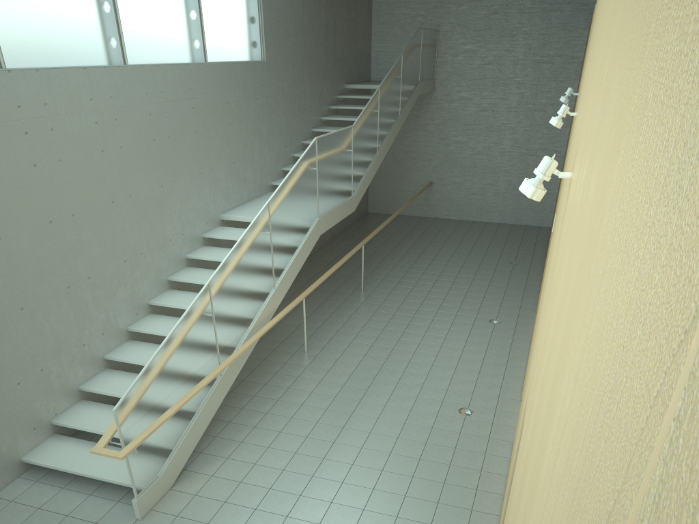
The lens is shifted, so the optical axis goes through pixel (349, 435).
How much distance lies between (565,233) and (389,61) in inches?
552

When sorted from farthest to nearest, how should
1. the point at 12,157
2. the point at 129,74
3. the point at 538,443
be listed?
the point at 129,74, the point at 12,157, the point at 538,443

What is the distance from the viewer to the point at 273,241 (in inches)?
273

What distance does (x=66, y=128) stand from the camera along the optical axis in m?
5.66

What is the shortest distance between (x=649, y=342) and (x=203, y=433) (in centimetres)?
609

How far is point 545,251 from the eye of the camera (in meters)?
12.5

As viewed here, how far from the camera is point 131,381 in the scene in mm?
6556

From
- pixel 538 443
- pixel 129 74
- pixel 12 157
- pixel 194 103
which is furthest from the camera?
pixel 194 103

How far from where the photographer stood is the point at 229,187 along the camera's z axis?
8.67 metres

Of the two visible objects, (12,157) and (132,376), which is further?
(132,376)

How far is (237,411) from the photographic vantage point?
694 cm

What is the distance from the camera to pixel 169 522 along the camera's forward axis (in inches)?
209

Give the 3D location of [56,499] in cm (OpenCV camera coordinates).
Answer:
(-282, 62, 558)

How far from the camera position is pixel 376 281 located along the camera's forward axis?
10862 mm

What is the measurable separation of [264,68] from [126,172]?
3.88m

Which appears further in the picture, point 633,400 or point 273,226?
point 273,226

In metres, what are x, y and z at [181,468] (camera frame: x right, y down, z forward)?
(-1.70, 0.33, 5.84)

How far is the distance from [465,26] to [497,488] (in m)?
11.8

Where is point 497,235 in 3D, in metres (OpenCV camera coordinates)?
(3.49, -4.71, 13.61)

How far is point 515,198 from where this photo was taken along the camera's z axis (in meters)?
14.1

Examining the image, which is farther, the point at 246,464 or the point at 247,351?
the point at 247,351

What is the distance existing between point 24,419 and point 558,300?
18.9 feet

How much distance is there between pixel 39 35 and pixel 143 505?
4.36m
